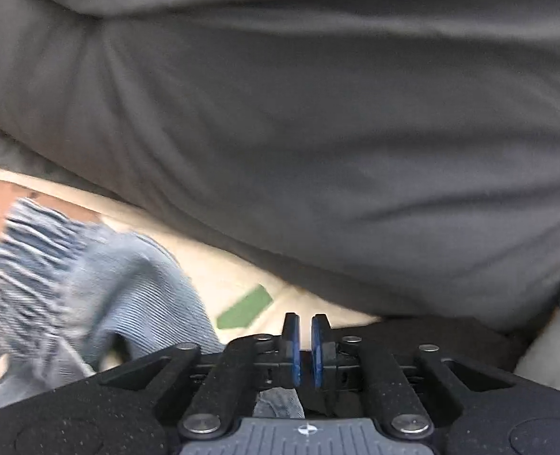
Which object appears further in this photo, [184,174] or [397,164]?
[184,174]

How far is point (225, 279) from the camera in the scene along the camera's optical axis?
1.077 feet

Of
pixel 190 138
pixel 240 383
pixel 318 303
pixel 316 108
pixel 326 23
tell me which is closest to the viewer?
pixel 240 383

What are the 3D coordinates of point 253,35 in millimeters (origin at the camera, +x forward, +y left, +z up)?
(201, 19, 121)

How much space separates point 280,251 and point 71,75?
24.9cm

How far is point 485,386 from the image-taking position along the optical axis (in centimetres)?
6.5

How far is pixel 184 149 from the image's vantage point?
271mm

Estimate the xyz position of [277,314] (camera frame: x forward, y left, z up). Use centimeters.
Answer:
(31.0, 0.3, -7.7)

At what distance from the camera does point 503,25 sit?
5.72 inches

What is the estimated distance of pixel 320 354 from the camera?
96 mm

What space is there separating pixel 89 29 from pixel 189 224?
0.676 feet

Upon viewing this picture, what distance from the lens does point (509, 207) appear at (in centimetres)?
19.9

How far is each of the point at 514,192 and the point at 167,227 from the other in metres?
0.304

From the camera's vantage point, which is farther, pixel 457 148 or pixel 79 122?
pixel 79 122

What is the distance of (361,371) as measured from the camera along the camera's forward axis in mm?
83

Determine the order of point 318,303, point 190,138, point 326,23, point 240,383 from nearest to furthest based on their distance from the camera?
point 240,383
point 326,23
point 190,138
point 318,303

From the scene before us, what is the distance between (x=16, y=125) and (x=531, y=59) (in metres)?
0.503

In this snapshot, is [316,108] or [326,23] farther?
[316,108]

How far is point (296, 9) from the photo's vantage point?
0.180 m

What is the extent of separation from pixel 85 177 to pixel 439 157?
1.116 feet

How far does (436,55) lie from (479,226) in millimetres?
113

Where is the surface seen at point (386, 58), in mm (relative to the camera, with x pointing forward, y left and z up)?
(183, -60, 99)

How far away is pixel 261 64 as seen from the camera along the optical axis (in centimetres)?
21.1
